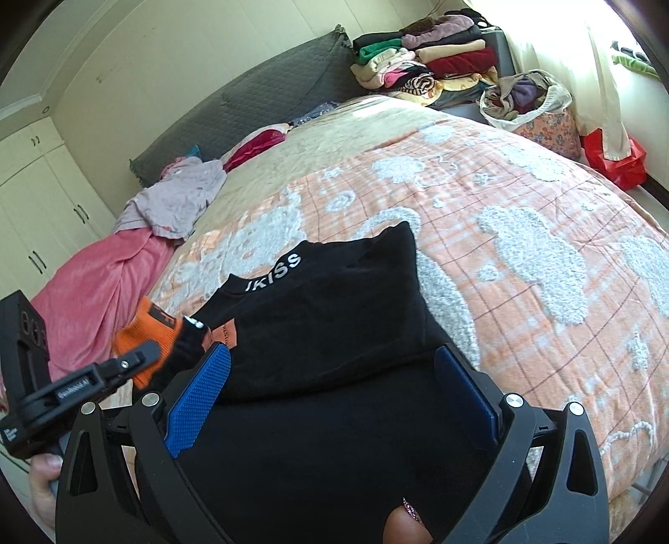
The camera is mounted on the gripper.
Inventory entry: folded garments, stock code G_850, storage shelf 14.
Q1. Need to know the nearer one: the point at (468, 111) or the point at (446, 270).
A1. point at (446, 270)

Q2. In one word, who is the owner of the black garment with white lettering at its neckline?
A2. Unknown

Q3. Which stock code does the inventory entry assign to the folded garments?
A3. G_850

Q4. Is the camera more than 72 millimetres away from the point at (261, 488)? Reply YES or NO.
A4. YES

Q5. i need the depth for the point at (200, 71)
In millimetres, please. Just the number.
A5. 1450

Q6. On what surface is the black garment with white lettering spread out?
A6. On a bed

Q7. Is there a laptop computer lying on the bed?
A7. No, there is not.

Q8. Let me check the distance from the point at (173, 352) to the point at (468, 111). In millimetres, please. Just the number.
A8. 1690

